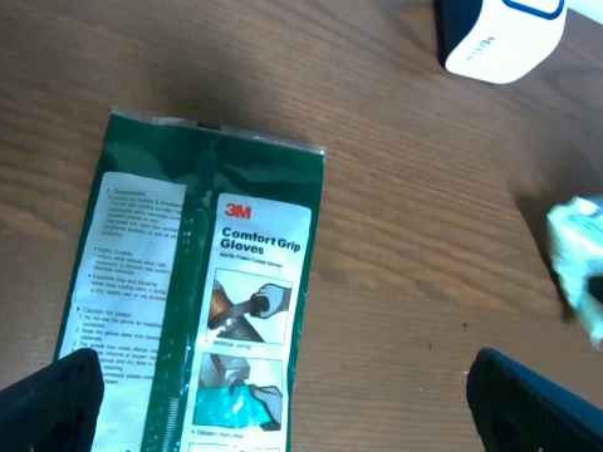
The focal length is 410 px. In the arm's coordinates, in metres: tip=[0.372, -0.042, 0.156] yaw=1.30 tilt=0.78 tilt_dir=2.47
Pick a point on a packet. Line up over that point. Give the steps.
Packet: at (187, 296)
Spot straight below the gripper: (184, 346)
Gap right in the picture ≈ 0.000 m
Gap up in the picture ≈ 0.027 m
Picture right, in the arm's axes = (cos(yaw), sin(yaw)) = (cos(1.30), sin(1.30)) = (0.267, 0.964)
Picture up, in the arm's axes = (-sin(yaw), cos(yaw)) = (-0.964, 0.267)
Move = gap right × picture right + gap up × picture up = 0.000 × (0.267, 0.964) + 0.027 × (-0.964, 0.267) = (-0.026, 0.007) m
Goal = tip + move = (0.372, -0.042) + (-0.026, 0.007) = (0.346, -0.035) m
Length of the move = √((-0.026)² + 0.007²) = 0.027 m
Already lined up (within 0.02 m)? 0.027 ≥ 0.02, so no
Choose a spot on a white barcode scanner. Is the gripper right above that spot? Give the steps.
White barcode scanner: at (500, 33)
Spot straight below the gripper: (184, 346)
Gap right in the picture ≈ 0.231 m
Gap up in the picture ≈ 0.245 m
Picture right, in the arm's axes = (cos(yaw), sin(yaw)) = (cos(1.30), sin(1.30)) = (0.267, 0.964)
Picture up, in the arm's axes = (-sin(yaw), cos(yaw)) = (-0.964, 0.267)
Move = gap right × picture right + gap up × picture up = 0.231 × (0.267, 0.964) + 0.245 × (-0.964, 0.267) = (-0.175, 0.288) m
Goal = tip + move = (0.372, -0.042) + (-0.175, 0.288) = (0.197, 0.246) m
Length of the move = √((-0.175)² + 0.288²) = 0.337 m
Lined up (within 0.02 m)? 0.337 ≥ 0.02, so no
